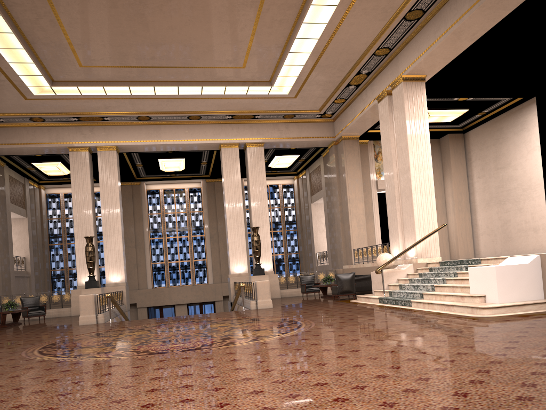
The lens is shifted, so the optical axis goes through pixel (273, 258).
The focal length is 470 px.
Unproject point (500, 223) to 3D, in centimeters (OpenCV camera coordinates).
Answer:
(889, -139, 1837)

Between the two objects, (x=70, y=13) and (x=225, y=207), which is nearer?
(x=70, y=13)

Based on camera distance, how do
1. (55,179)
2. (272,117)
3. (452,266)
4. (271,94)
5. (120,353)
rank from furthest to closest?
1. (55,179)
2. (272,117)
3. (271,94)
4. (452,266)
5. (120,353)

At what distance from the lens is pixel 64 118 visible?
17.2 metres

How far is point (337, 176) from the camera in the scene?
1978 cm

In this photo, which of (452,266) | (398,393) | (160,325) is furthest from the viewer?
(452,266)

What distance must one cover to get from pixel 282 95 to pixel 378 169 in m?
5.75

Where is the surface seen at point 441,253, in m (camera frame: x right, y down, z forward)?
(7.36, -0.25, 20.50)

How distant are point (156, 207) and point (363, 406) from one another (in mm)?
23596

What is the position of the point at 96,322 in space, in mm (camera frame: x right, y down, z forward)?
(-4783, 1708, 12711)

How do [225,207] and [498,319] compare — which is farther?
[225,207]

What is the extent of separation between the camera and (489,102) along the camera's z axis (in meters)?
16.8

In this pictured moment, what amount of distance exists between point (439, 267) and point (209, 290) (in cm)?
1499

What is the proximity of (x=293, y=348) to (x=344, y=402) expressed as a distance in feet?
8.68

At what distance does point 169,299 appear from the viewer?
24485mm

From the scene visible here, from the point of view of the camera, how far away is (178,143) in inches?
726

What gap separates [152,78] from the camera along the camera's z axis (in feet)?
48.9

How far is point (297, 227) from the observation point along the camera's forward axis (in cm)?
2689

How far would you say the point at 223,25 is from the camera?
39.7ft

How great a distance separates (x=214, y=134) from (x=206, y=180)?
690 centimetres

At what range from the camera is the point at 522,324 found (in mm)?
6645

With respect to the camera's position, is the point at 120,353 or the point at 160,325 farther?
the point at 160,325

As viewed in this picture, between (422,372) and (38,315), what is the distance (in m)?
15.2
